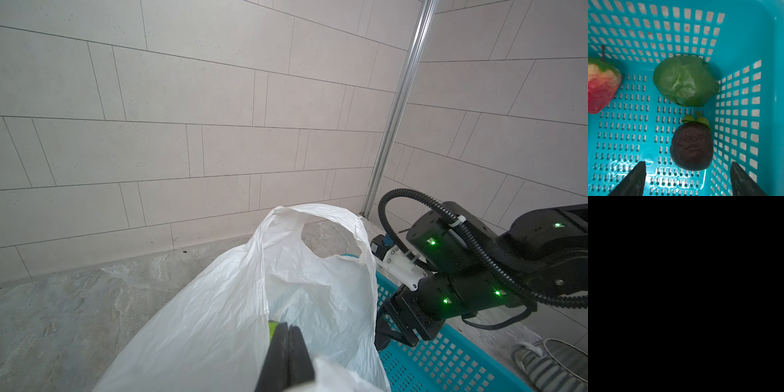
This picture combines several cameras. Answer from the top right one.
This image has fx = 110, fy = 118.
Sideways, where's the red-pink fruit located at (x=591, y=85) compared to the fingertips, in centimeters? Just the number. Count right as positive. -11.7
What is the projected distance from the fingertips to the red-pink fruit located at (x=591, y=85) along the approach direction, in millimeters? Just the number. 69
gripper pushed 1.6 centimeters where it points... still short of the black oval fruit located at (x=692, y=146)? Yes.
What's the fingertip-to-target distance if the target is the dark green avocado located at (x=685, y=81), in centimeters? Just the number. 8.1
